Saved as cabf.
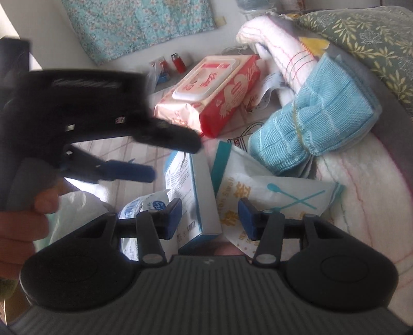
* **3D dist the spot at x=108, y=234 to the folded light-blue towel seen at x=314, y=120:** 15.8 cm
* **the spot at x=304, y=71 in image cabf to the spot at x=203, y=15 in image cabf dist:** 144.4 cm
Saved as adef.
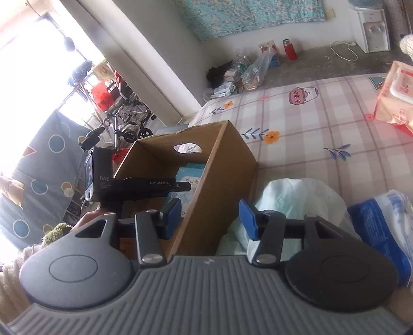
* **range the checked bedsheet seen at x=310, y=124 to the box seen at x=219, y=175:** 24.1 cm
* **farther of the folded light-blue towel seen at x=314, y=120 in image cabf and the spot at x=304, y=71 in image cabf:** The spot at x=304, y=71 in image cabf
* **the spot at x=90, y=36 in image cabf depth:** 133.6 cm
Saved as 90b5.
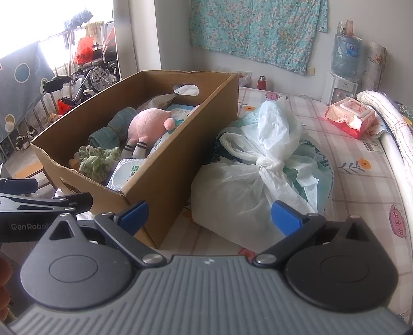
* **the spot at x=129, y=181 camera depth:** 16.6 cm
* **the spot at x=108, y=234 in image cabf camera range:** 6.7 cm
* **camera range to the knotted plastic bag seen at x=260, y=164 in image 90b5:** 22.2 cm
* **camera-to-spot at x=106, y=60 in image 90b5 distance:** 174.7 cm
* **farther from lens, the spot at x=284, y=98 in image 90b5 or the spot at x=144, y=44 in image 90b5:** The spot at x=144, y=44 in image 90b5
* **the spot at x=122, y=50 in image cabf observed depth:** 148.5 cm
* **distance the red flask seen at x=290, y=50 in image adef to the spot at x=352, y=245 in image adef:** 176.3 cm
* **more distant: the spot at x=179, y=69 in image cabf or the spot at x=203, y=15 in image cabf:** The spot at x=179, y=69 in image cabf
